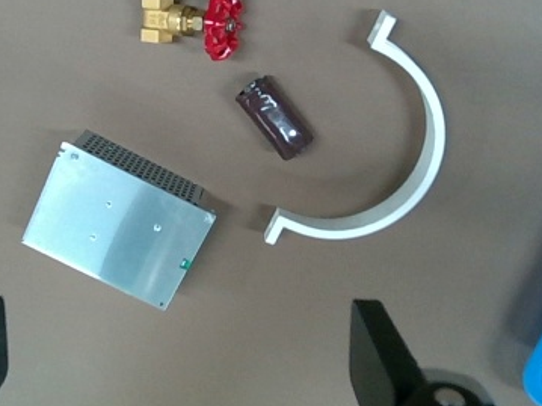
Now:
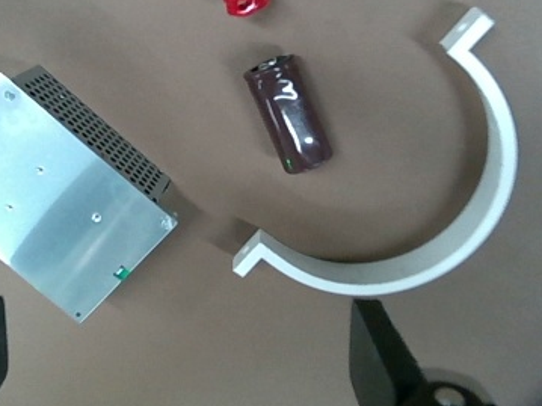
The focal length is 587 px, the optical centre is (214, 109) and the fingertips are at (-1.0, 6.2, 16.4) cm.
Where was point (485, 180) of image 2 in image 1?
[428, 130]
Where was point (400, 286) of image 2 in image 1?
[389, 220]
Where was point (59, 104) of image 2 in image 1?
[110, 154]
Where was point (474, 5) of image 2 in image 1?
[383, 8]
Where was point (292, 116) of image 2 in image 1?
[277, 119]
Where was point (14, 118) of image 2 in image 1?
[81, 172]
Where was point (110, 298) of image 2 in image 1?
[182, 284]
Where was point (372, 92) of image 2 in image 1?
[329, 87]
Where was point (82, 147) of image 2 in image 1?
[134, 179]
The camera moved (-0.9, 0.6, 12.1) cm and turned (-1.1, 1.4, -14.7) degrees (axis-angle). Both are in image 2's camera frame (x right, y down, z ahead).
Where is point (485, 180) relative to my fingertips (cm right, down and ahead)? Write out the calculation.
Same point in image 1: (428, 130)
Lens distortion: small
Without the rotation = (428, 130) rotated by (1.1, -1.4, 14.7) degrees = (401, 170)
Parallax in x = 401 - 485 = -84 px
Pixels from centre = 401 - 214 = 187 px
Depth = (focal length * move right - pixels from centre * move ahead) / parallax = (587 * (-0.9) - 187 * 12.1) / (-84) = (-528.3 - 2262.7) / (-84) = -2791 / (-84) = 33.2 cm
Right of the camera = (x - centre x) * depth / focal length = (485 - 214) * 33.2 / 587 = 15.3 cm
Down from the camera = (y - centre y) * depth / focal length = (180 - 109) * 33.2 / 587 = 4.0 cm
From the fingertips = (right, down, depth) - fingertips = (15.3, 4.0, 33.2) - (-1.0, 6.2, 16.4) = (16.3, -2.2, 16.8) cm
Is that point where the fingertips would close? no
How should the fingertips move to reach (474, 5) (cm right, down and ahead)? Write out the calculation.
Same point in image 1: (383, 8)
Lens distortion: small
Without the rotation = (383, 8) rotated by (1.1, -1.4, 14.7) degrees = (390, 41)
Parallax in x = 390 - 474 = -84 px
Pixels from centre = 390 - 214 = 176 px
Depth = (focal length * move right - pixels from centre * move ahead) / parallax = (587 * (-0.9) - 176 * 12.1) / (-84) = (-528.3 - 2129.6) / (-84) = -2657.9 / (-84) = 31.6 cm
Right of the camera: about 14.2 cm
Down from the camera: about -5.7 cm
From the fingertips = (right, down, depth) - fingertips = (14.2, -5.7, 31.6) - (-1.0, 6.2, 16.4) = (15.2, -11.9, 15.2) cm
Is that point where the fingertips would close? no
